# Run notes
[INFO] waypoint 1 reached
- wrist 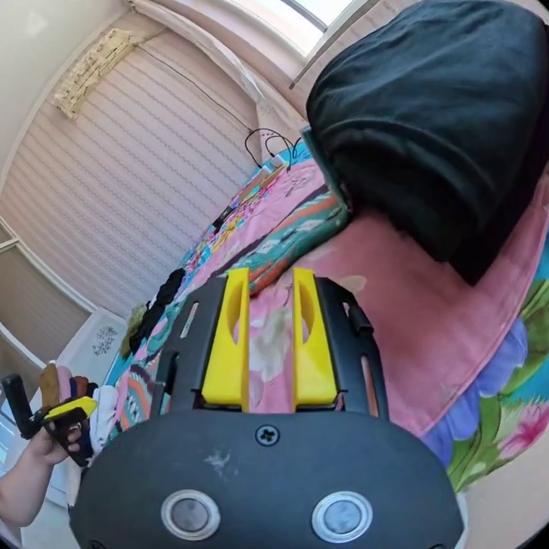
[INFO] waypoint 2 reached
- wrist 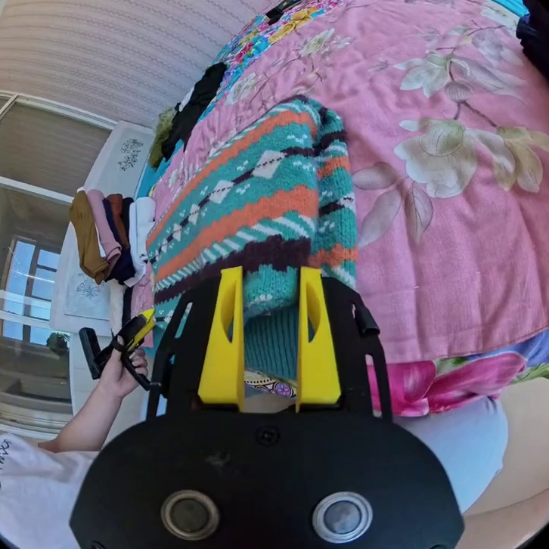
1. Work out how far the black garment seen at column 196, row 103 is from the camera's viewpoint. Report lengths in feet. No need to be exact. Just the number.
3
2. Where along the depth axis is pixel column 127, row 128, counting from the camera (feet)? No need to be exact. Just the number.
5
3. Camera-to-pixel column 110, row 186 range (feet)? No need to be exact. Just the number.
4
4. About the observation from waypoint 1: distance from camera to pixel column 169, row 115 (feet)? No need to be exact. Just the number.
5
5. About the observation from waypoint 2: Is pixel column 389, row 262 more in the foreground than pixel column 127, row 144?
yes
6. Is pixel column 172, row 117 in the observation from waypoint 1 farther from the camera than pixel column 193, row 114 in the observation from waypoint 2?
yes
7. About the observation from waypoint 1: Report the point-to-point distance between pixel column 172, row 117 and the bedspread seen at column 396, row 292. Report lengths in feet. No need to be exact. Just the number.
7
